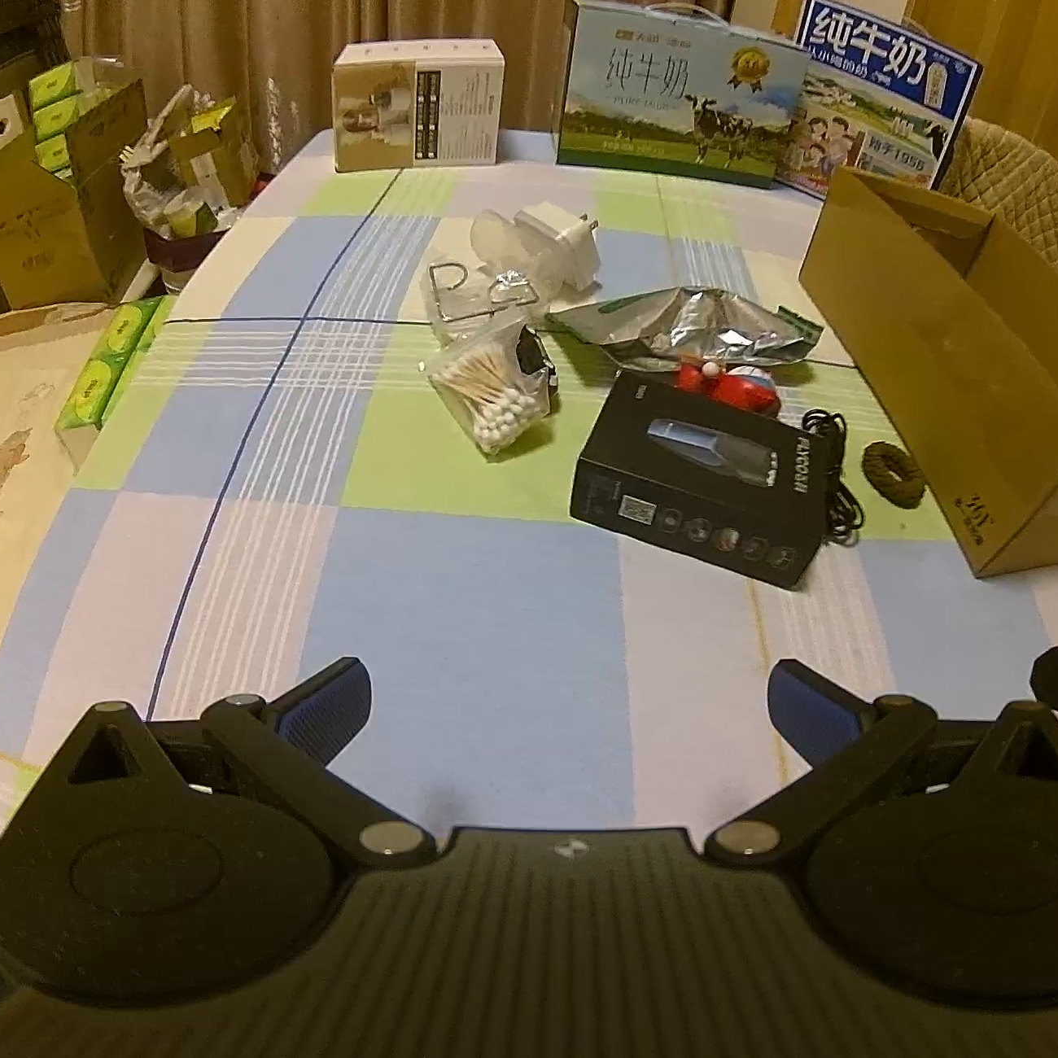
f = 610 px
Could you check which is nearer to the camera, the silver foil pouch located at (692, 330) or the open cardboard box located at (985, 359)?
the open cardboard box
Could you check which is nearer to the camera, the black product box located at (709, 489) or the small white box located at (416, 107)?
the black product box
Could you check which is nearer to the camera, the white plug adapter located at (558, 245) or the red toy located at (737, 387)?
the red toy
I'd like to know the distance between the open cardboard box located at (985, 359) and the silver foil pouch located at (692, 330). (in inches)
around 7.8 inches
